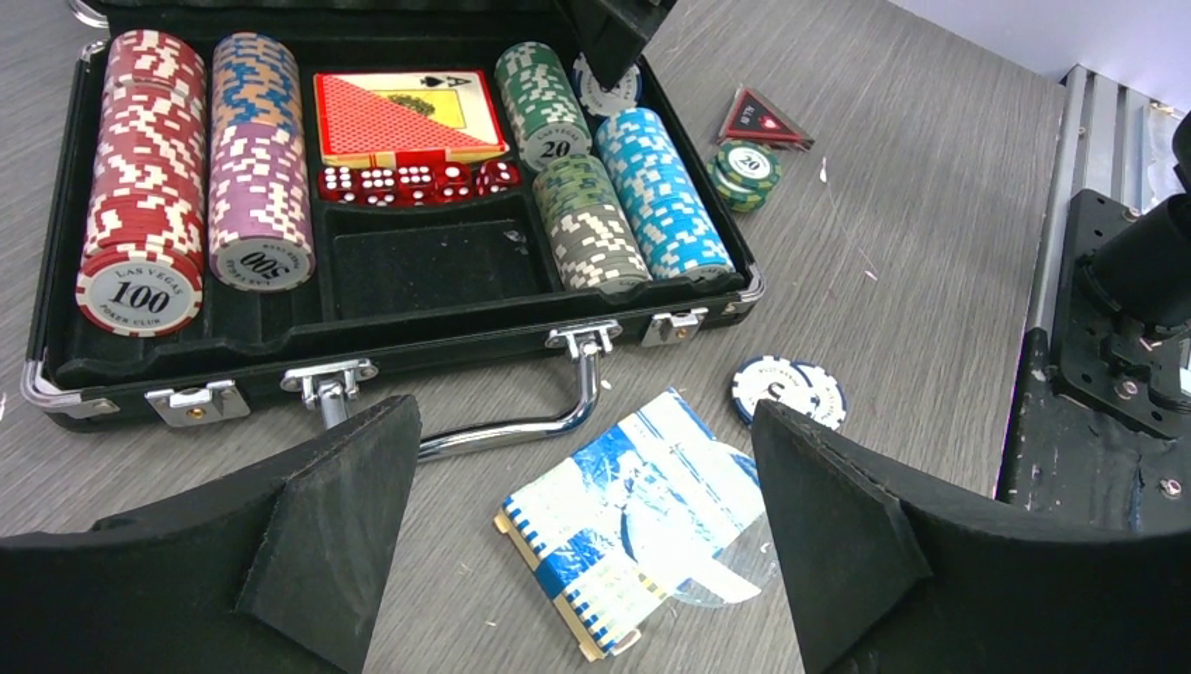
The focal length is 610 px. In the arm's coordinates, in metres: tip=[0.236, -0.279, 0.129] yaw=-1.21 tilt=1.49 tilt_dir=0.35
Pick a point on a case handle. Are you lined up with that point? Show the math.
Case handle: pixel (521, 428)
Where the gripper would land if lowered vertically: (546, 531)
Error right in the image: about -0.011 m
Error up in the image: about 0.047 m
Image right, in the arm's axes = (cos(yaw), sin(yaw)) = (cos(-1.21), sin(-1.21)) = (0.353, -0.936)
Image up, in the arm's axes = (-sin(yaw), cos(yaw)) = (0.936, 0.353)
Move = error right * image right + error up * image up = -0.011 * (0.353, -0.936) + 0.047 * (0.936, 0.353) = (0.040, 0.027) m
Goal = tip + move = (0.236, -0.279) + (0.040, 0.027) = (0.276, -0.252) m
Distance to move = sqrt(0.040^2 + 0.027^2) = 0.048 m
Lined up (within 0.02 m)? 0.048 >= 0.02, so no
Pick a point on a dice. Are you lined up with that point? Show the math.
Dice: pixel (415, 184)
Where the gripper would land if lowered vertically: (546, 531)
Error right in the image: about -0.074 m
Error up in the image: about 0.161 m
Image right, in the arm's axes = (cos(yaw), sin(yaw)) = (cos(-1.21), sin(-1.21)) = (0.353, -0.936)
Image up, in the arm's axes = (-sin(yaw), cos(yaw)) = (0.936, 0.353)
Move = error right * image right + error up * image up = -0.074 * (0.353, -0.936) + 0.161 * (0.936, 0.353) = (0.125, 0.126) m
Goal = tip + move = (0.236, -0.279) + (0.125, 0.126) = (0.361, -0.153) m
Distance to move = sqrt(0.125^2 + 0.126^2) = 0.177 m
Lined up (within 0.02 m)? 0.177 >= 0.02, so no
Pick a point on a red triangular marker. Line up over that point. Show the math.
Red triangular marker: pixel (763, 118)
Where the gripper would land if lowered vertically: (546, 531)
Error right in the image: about 0.136 m
Error up in the image: about 0.292 m
Image right, in the arm's axes = (cos(yaw), sin(yaw)) = (cos(-1.21), sin(-1.21)) = (0.353, -0.936)
Image up, in the arm's axes = (-sin(yaw), cos(yaw)) = (0.936, 0.353)
Move = error right * image right + error up * image up = 0.136 * (0.353, -0.936) + 0.292 * (0.936, 0.353) = (0.321, -0.024) m
Goal = tip + move = (0.236, -0.279) + (0.321, -0.024) = (0.557, -0.303) m
Distance to move = sqrt(0.321^2 + (-0.024)^2) = 0.322 m
Already lined up (within 0.02 m)? 0.322 >= 0.02, so no
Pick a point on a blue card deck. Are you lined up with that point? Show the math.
Blue card deck: pixel (632, 521)
Where the gripper would land if lowered vertically: (546, 531)
Error right in the image: about 0.033 m
Error up in the image: about 0.006 m
Image right, in the arm's axes = (cos(yaw), sin(yaw)) = (cos(-1.21), sin(-1.21)) = (0.353, -0.936)
Image up, in the arm's axes = (-sin(yaw), cos(yaw)) = (0.936, 0.353)
Move = error right * image right + error up * image up = 0.033 * (0.353, -0.936) + 0.006 * (0.936, 0.353) = (0.017, -0.029) m
Goal = tip + move = (0.236, -0.279) + (0.017, -0.029) = (0.253, -0.308) m
Distance to move = sqrt(0.017^2 + (-0.029)^2) = 0.034 m
Lined up (within 0.02 m)? 0.034 >= 0.02, so no
